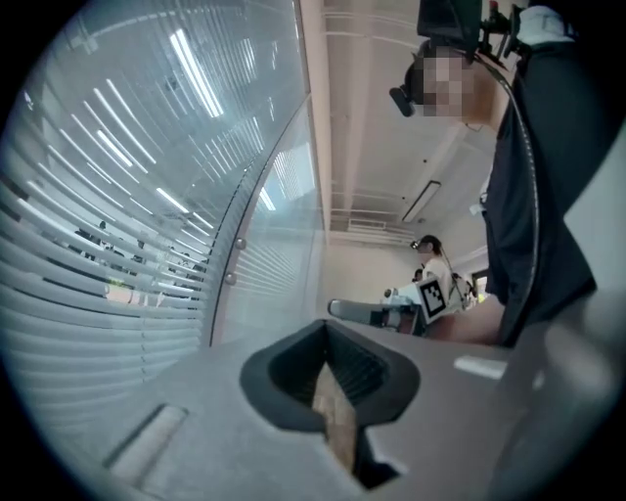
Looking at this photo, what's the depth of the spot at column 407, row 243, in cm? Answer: 369.7 centimetres
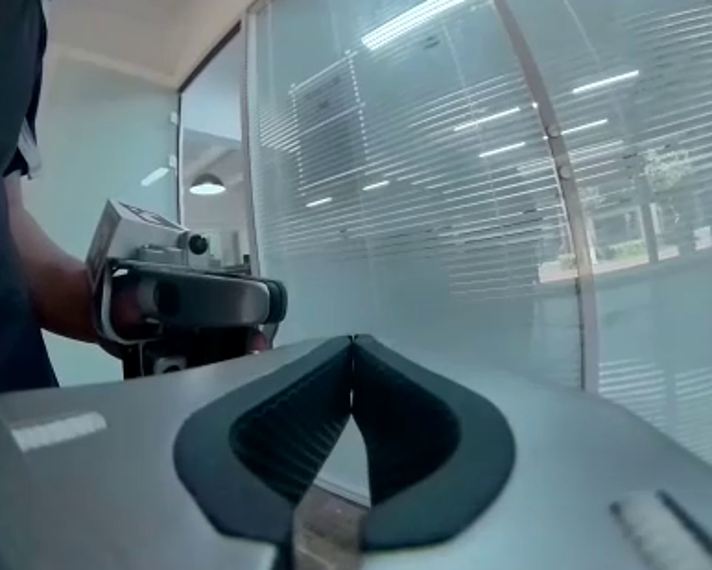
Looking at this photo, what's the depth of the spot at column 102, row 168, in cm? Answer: 149.4 centimetres
